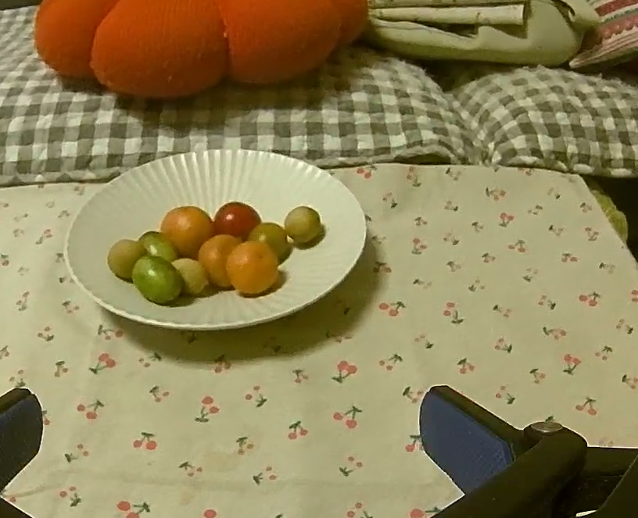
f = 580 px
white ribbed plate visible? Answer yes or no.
yes
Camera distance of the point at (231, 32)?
Its depth is about 0.494 m.
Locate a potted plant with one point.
I can't tell, because I don't see any potted plant.
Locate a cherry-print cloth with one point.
(466, 307)
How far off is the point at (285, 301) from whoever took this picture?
I'd estimate 0.361 m.
